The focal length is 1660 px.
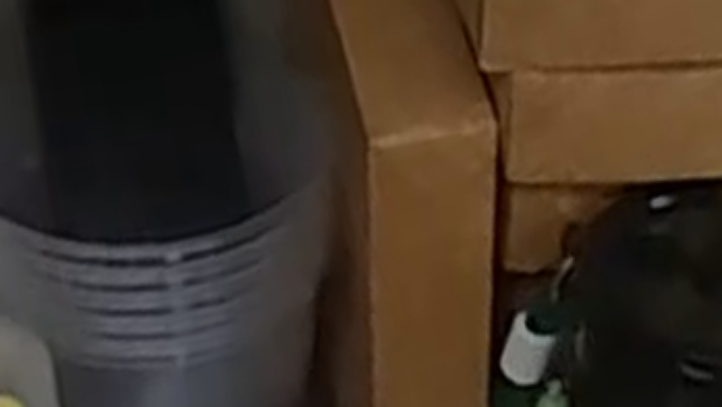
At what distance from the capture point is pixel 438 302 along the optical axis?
523 millimetres

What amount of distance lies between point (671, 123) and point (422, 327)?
104mm

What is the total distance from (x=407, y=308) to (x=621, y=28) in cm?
11.5

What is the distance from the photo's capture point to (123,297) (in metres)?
0.618

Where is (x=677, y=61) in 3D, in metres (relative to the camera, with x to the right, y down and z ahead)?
(0.092, -0.041, 0.481)

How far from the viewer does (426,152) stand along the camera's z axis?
49.6 cm

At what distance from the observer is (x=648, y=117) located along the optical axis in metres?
0.485

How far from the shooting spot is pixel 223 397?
0.654m

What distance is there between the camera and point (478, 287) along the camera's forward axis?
52.3 cm

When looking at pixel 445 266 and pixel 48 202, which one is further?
pixel 48 202

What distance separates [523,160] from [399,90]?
47 millimetres

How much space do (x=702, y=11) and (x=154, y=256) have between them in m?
0.235

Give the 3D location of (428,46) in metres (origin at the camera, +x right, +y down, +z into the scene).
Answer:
(0.021, -0.049, 0.519)

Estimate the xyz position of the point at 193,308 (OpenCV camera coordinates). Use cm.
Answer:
(-6.3, 3.9, 62.4)

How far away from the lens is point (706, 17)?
18.80 inches

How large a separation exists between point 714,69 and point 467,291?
0.344 ft

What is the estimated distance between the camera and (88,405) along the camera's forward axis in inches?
26.37

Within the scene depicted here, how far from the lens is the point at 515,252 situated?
52.0 centimetres

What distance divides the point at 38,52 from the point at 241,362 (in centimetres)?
14.7
